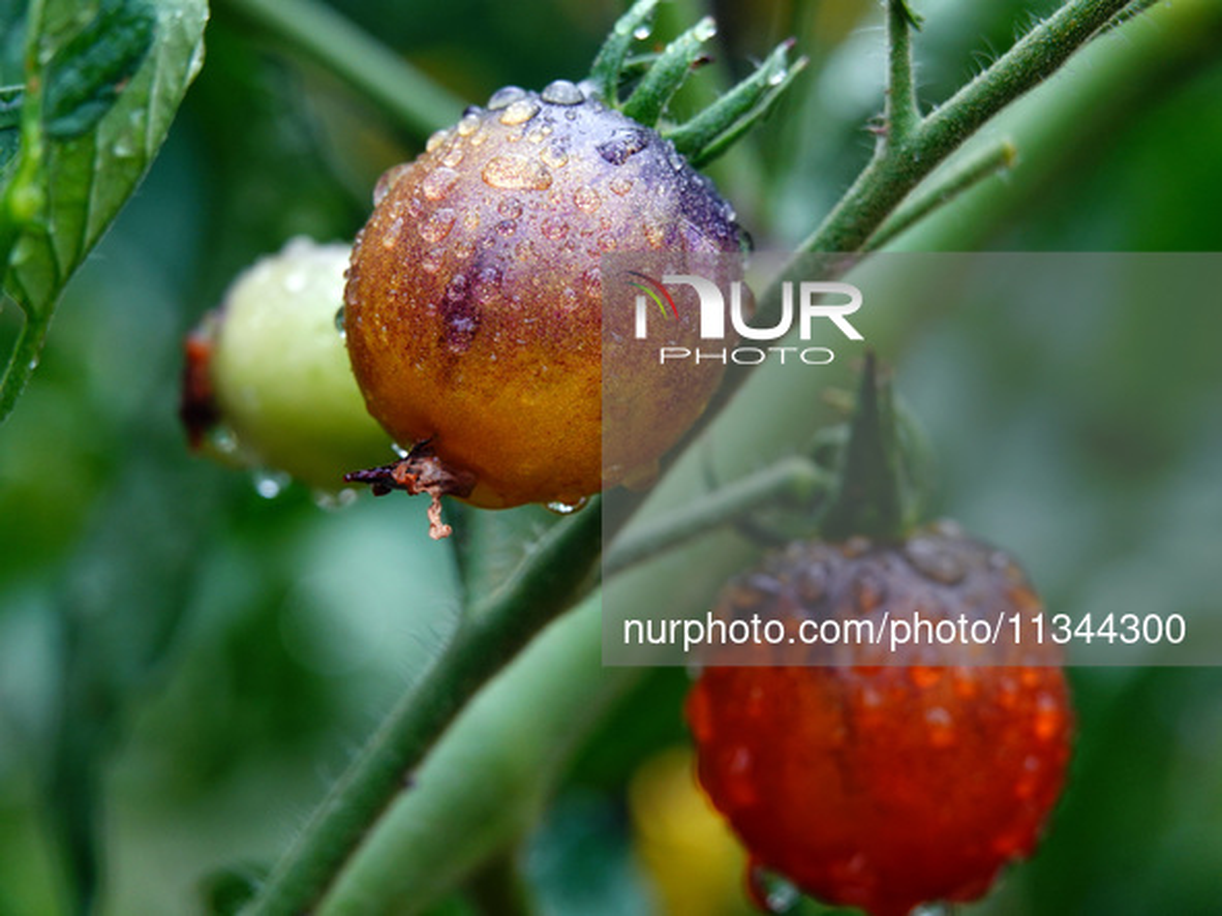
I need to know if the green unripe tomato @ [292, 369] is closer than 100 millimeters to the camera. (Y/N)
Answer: N.
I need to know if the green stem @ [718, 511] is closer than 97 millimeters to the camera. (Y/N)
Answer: N.
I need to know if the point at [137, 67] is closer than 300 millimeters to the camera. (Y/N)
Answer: Y.
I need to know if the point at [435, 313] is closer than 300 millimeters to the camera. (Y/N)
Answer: Y.
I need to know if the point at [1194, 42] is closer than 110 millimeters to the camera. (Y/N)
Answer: N.
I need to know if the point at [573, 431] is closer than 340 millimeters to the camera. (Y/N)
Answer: Y.
